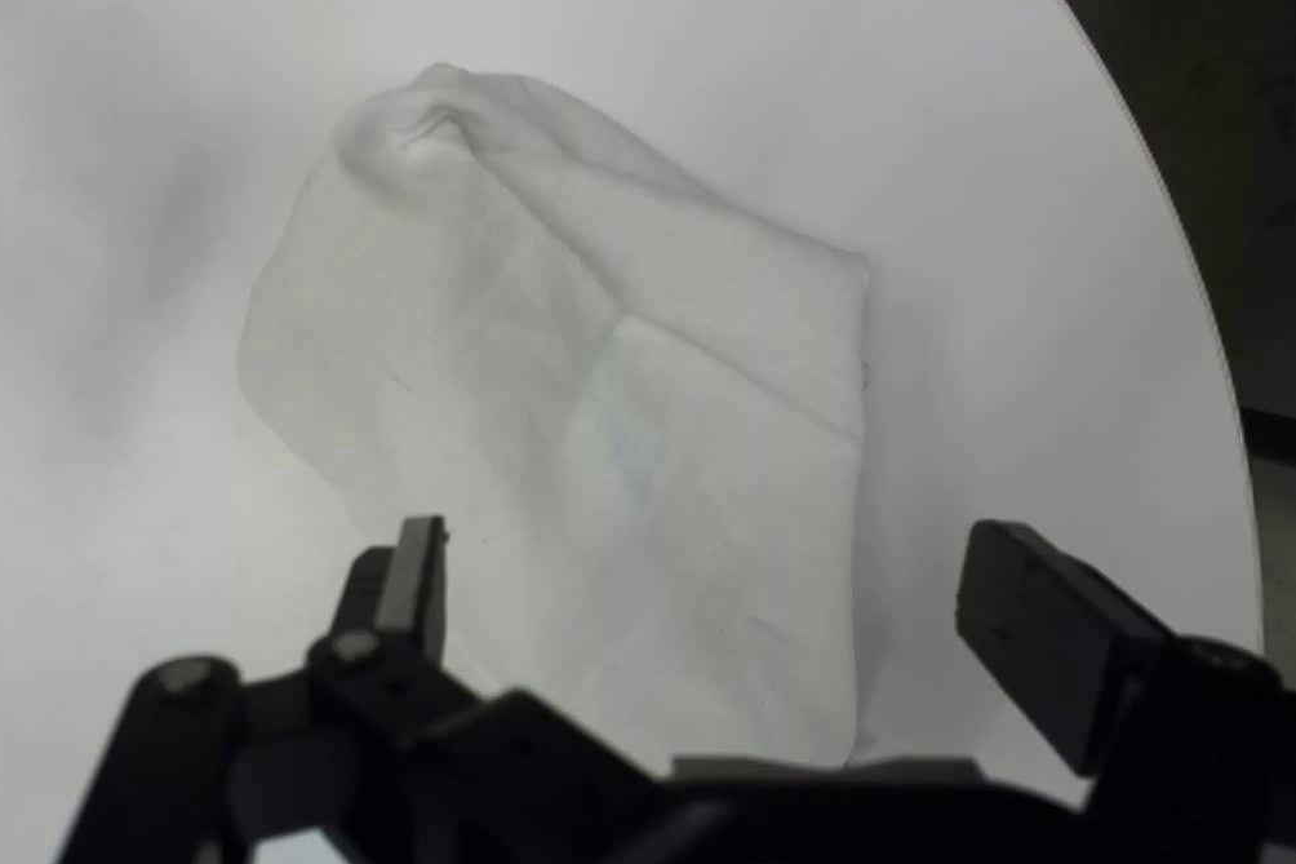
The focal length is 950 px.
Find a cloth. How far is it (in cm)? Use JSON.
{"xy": [551, 344], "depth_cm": 30.3}
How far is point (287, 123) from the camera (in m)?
0.364
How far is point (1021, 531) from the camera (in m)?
0.153
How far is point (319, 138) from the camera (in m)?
0.363
